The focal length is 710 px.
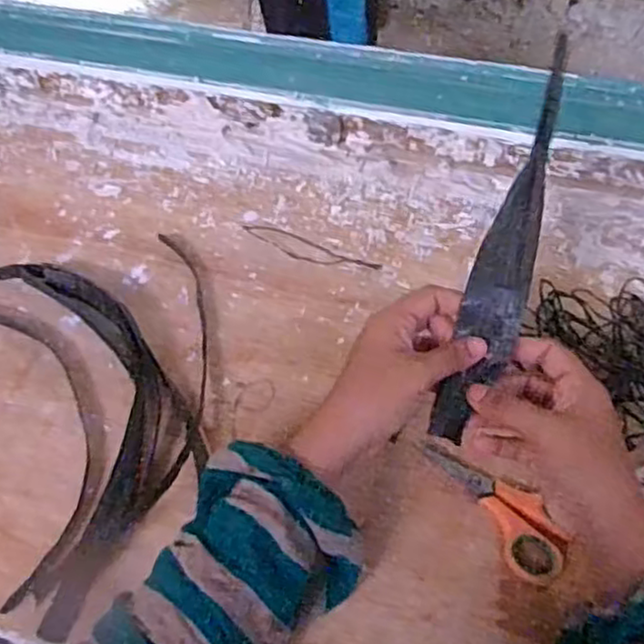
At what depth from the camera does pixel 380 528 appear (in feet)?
1.541

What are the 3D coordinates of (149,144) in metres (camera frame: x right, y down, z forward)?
(-0.171, -0.177, 0.699)

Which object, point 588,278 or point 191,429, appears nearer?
point 191,429

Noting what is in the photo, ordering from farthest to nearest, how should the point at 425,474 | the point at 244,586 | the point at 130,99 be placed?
the point at 130,99
the point at 425,474
the point at 244,586

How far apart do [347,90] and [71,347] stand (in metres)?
0.344

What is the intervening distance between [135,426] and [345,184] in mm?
299

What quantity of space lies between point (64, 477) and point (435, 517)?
25.3cm

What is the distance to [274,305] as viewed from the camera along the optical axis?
1.897ft

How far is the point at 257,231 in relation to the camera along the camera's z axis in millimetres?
625

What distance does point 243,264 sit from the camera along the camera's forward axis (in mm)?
605

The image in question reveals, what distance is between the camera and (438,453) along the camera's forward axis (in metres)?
0.491

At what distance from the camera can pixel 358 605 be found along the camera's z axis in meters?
0.442

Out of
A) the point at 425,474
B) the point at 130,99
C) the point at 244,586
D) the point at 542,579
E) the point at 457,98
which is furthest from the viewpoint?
the point at 130,99

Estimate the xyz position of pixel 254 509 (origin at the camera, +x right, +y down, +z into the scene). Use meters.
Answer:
(-0.038, 0.104, 0.395)

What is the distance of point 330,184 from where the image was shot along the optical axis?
65.8 cm

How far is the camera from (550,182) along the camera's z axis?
647 millimetres

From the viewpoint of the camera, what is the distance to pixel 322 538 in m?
0.408

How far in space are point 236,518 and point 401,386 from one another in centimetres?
12.2

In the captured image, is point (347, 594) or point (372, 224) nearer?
point (347, 594)

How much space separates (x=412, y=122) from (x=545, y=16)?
1833 millimetres

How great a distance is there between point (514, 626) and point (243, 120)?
506 mm

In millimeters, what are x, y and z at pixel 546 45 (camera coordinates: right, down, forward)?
(703, -866, 2219)

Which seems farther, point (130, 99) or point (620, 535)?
point (130, 99)
